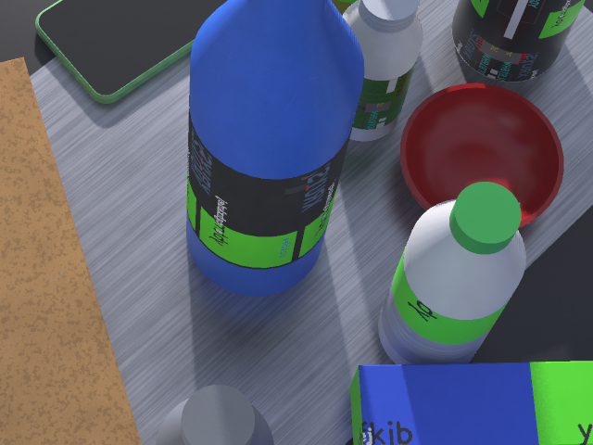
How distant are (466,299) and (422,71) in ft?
0.712

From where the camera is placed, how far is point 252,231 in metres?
0.691

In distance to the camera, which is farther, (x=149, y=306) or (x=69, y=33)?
(x=69, y=33)

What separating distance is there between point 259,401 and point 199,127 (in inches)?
7.18

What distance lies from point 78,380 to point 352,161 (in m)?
0.222

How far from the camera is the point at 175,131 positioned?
808 millimetres

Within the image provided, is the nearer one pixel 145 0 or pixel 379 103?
pixel 379 103

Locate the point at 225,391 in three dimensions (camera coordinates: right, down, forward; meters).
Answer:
(-0.029, 0.069, 0.584)

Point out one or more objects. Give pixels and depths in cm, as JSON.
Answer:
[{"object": "bottle", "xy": [454, 277], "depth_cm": 65.2}]

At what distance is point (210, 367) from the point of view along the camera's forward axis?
755 mm

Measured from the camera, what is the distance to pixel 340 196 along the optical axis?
80.0 cm

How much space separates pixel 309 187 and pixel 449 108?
0.184 metres

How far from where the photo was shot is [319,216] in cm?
70.3

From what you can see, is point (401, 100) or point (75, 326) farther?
point (401, 100)

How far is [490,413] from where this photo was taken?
2.347ft

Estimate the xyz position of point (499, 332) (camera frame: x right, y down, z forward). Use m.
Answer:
(0.111, 0.060, 0.776)

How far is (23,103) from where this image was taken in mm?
726

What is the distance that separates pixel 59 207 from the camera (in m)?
0.705
